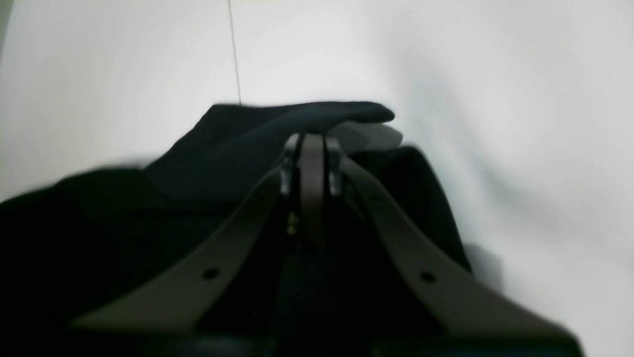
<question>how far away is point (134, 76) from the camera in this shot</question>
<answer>28.4 cm</answer>
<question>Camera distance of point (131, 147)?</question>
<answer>28.0 cm</answer>
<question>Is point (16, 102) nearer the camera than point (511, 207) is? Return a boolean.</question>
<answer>false</answer>
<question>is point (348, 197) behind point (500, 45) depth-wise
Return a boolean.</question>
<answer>false</answer>
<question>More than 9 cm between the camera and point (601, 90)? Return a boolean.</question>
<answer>true</answer>
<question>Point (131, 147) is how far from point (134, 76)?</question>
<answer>7.6 cm</answer>
